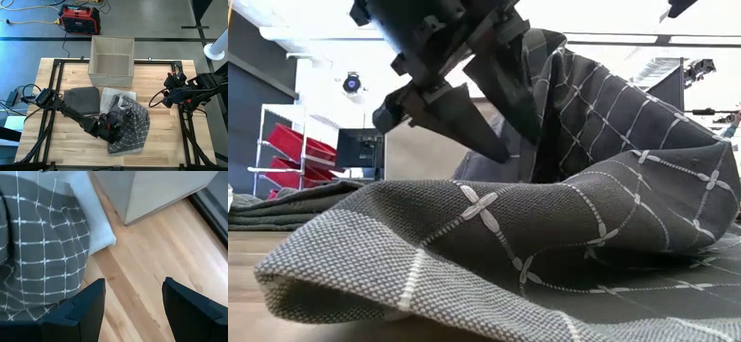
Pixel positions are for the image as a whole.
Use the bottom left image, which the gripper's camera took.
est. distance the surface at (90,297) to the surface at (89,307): 0.9 cm
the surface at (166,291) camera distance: 9.5 cm
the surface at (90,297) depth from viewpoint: 7.6 cm
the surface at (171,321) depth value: 8.9 cm
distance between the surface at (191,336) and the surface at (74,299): 5.2 cm
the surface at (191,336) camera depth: 7.1 cm
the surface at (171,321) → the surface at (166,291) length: 1.6 cm
